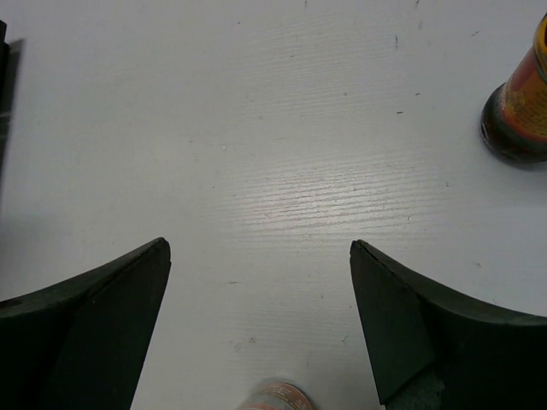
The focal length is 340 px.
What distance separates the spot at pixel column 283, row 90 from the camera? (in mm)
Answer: Approximately 323 mm.
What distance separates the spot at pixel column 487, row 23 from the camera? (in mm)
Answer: Approximately 282 mm.
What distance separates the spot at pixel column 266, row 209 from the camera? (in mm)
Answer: Approximately 306 mm.
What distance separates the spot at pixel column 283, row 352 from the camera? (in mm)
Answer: Approximately 279 mm.
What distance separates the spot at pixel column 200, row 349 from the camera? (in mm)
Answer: Approximately 299 mm.
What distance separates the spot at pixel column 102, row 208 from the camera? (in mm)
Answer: Approximately 358 mm.
